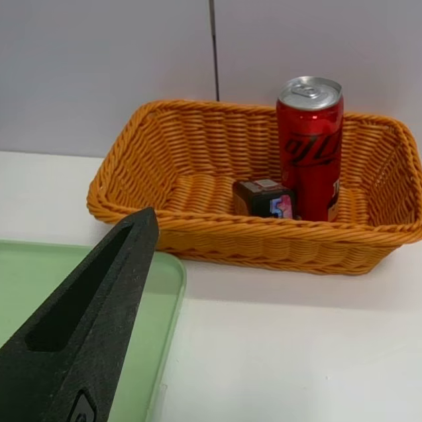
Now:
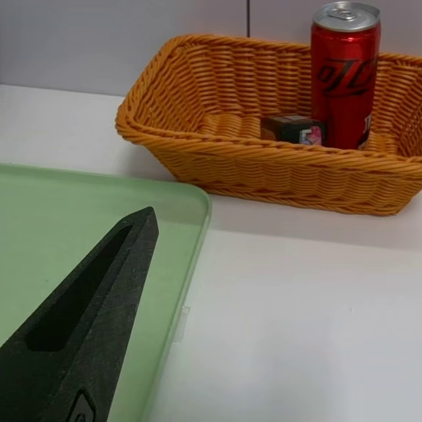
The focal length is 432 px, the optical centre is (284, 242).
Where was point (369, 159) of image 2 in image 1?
[338, 230]
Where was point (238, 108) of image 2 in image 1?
[211, 168]
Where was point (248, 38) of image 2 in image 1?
[217, 101]
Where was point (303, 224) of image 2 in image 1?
[277, 288]
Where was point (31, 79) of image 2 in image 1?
[2, 143]
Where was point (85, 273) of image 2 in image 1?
on the gripper
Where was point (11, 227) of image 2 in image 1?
out of view
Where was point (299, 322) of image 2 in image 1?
[276, 395]
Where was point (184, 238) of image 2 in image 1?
[160, 310]
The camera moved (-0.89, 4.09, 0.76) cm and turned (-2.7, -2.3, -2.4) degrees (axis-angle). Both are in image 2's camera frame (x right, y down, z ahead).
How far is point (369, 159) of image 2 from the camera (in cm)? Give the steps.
In image 1: (338, 230)
Lens distortion: small
Corrected for the turn = (338, 230) rotated by (2.7, 2.3, 2.4) degrees = (357, 212)
Shift in y = 212 - 159 = 53 px
Pixels from centre = 212 - 242 = -30 px
Depth = (focal length * move down - pixels from centre * move ahead) / shift = (432 * 4.09 - (-30) * 0.76) / 53 = (1766.88 - (-22.8)) / 53 = 1789.68 / 53 = 33.8 cm
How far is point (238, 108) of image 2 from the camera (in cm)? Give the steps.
In image 1: (211, 168)
Lens distortion: small
Corrected for the turn = (211, 168) rotated by (2.7, 2.3, 2.4) degrees = (232, 145)
Shift in y = 145 - 108 = 37 px
Pixels from centre = 145 - 242 = -97 px
Depth = (focal length * move down - pixels from centre * move ahead) / shift = (432 * 4.09 - (-97) * 0.76) / 37 = (1766.88 - (-73.72)) / 37 = 1840.6 / 37 = 49.7 cm
